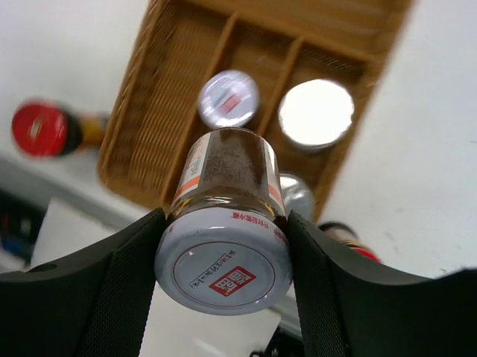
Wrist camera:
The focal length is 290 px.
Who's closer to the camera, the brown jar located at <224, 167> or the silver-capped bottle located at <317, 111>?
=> brown jar
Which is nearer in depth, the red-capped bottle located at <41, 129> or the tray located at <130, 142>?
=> red-capped bottle
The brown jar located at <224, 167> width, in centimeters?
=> 5.3
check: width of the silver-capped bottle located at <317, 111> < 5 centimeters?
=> no
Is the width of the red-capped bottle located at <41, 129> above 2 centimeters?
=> yes
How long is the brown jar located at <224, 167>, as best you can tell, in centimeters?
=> 9.9
